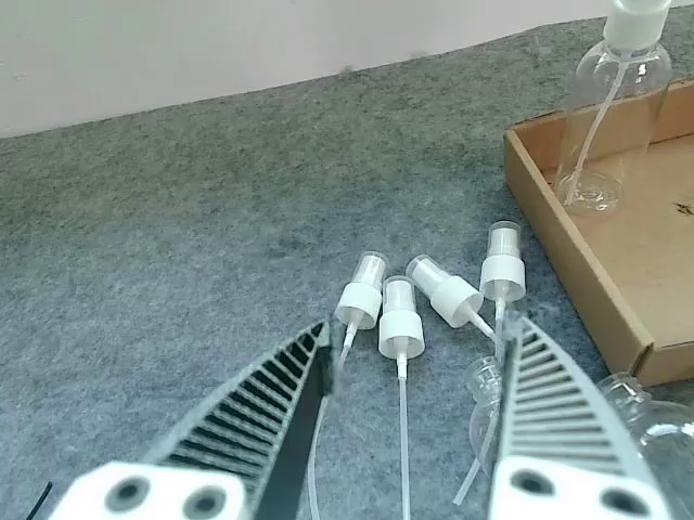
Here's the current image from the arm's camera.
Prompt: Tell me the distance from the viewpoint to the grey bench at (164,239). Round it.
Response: 35 centimetres

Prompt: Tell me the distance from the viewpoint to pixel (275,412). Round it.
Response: 10 centimetres

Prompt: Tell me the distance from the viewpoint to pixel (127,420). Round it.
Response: 26 centimetres

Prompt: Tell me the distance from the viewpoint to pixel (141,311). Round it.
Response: 31 centimetres

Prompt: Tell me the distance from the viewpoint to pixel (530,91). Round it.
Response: 37 centimetres

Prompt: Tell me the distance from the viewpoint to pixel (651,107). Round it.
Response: 23 centimetres

